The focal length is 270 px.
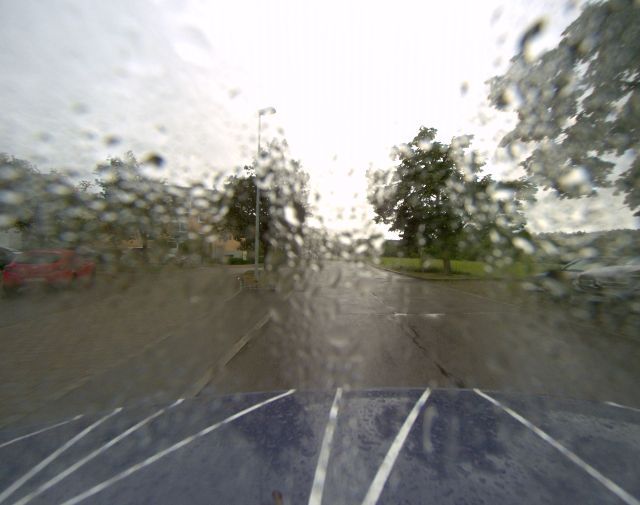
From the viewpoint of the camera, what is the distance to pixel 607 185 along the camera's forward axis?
4.95 m

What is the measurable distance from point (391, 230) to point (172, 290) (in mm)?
14313

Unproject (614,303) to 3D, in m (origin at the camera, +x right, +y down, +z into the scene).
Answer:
(5.91, 1.02, 4.82)

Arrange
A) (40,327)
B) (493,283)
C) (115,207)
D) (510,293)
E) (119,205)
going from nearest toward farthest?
(40,327), (510,293), (493,283), (115,207), (119,205)

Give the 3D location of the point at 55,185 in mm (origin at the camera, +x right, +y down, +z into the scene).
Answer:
(-18427, -4704, 20336)

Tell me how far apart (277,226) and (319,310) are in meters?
4.42

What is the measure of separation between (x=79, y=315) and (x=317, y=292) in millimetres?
7275

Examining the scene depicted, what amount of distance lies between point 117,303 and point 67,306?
132cm

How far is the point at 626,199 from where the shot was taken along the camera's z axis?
22.4ft

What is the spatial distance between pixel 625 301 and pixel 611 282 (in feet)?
1.42

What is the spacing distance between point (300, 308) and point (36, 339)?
220 inches

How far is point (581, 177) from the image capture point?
5.52 m

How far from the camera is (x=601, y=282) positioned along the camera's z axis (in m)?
5.05

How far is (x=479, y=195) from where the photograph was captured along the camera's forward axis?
17.0m

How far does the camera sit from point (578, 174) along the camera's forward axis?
562 cm

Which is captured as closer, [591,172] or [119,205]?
[591,172]

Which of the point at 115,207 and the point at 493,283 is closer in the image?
the point at 493,283

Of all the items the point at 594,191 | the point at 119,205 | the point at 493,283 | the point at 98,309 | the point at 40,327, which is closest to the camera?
the point at 594,191

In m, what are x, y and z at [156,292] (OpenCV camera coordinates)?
(-6.29, 1.57, 10.91)

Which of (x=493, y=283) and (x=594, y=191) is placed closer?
(x=594, y=191)

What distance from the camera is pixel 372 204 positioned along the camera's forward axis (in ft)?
54.7

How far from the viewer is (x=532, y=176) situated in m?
6.20

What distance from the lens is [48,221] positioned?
739 inches
